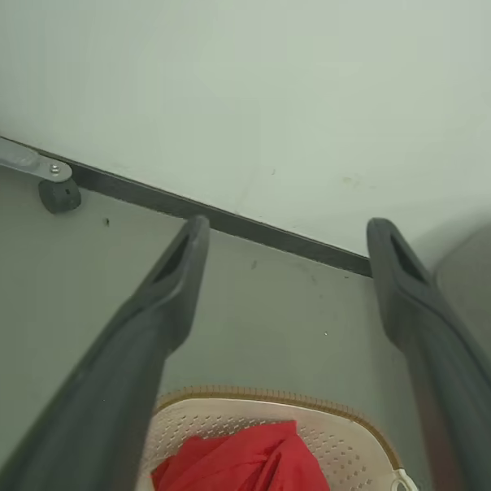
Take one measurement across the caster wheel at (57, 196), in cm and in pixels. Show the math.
Physical size ≈ 6.0 cm
Opposite edges: (40, 197), (81, 195)
Apparent size = √((81 - 40)² + (197 - 195)²) = 41 px
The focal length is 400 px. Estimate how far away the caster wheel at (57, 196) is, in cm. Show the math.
Distance from the camera = focal length × physical size / apparent size = 400 × 6.0 / 41 = 58.5 cm
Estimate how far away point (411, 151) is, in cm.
63.5
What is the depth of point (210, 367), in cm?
56.6
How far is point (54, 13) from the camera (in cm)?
49.7
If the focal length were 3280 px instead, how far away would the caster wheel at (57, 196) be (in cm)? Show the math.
Distance from the camera = focal length × physical size / apparent size = 3280 × 6.0 / 41 = 480.0 cm
